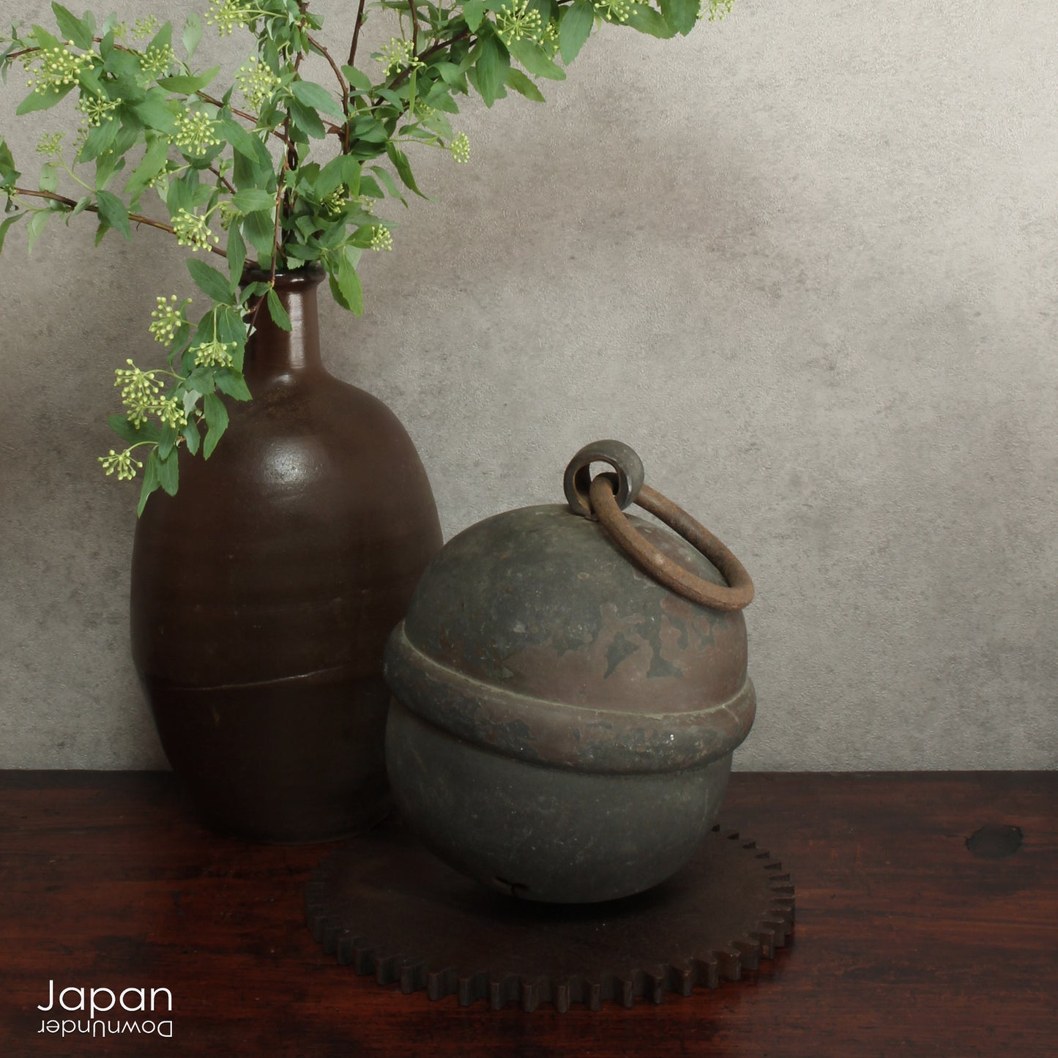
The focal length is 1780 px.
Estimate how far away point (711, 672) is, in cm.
91.1
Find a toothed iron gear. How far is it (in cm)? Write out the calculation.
Pixel: (547, 939)
Edge pixels: (310, 922), (793, 927)
Size in pixels = sqrt((793 - 310)**2 + (927 - 922)**2) = 483 px
Actual size ~ 25.6 cm
Depth = focal length * actual size / size in pixels = 1780 * 25.6 / 483 = 94.3 cm
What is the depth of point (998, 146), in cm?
113.3
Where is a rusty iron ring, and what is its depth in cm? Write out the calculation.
Pixel: (663, 563)
Edge pixels: (591, 487), (748, 603)
Size in pixels = sqrt((748 - 591)**2 + (603 - 487)**2) = 195 px
Actual size ~ 10.1 cm
Depth = focal length * actual size / size in pixels = 1780 * 10.1 / 195 = 92.2 cm
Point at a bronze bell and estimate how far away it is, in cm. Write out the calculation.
Pixel: (572, 692)
Edge pixels: (515, 895), (636, 457)
Size in pixels = sqrt((636 - 515)**2 + (895 - 457)**2) = 454 px
Actual size ~ 23.0 cm
Depth = focal length * actual size / size in pixels = 1780 * 23.0 / 454 = 90.2 cm
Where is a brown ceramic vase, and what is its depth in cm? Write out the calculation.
Pixel: (283, 596)
Edge pixels: (258, 837), (313, 274)
Size in pixels = sqrt((313 - 258)**2 + (837 - 274)**2) = 566 px
Actual size ~ 32.7 cm
Depth = focal length * actual size / size in pixels = 1780 * 32.7 / 566 = 102.8 cm
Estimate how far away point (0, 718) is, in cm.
122.6
